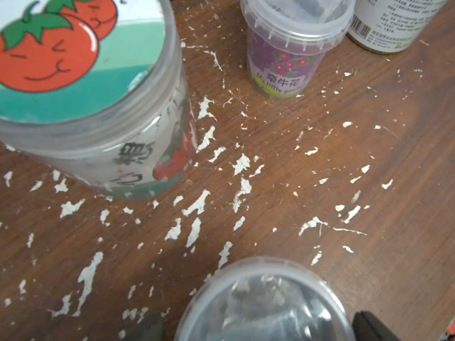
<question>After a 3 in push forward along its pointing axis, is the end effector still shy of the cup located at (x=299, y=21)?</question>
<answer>yes</answer>
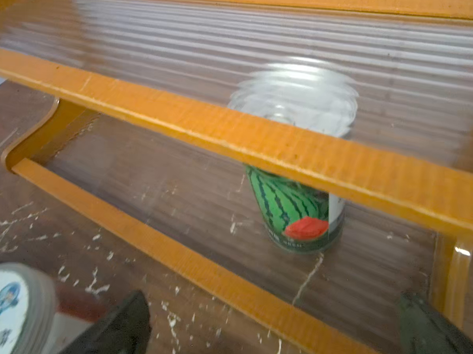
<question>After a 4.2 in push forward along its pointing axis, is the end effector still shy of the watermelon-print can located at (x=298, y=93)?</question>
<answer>no</answer>
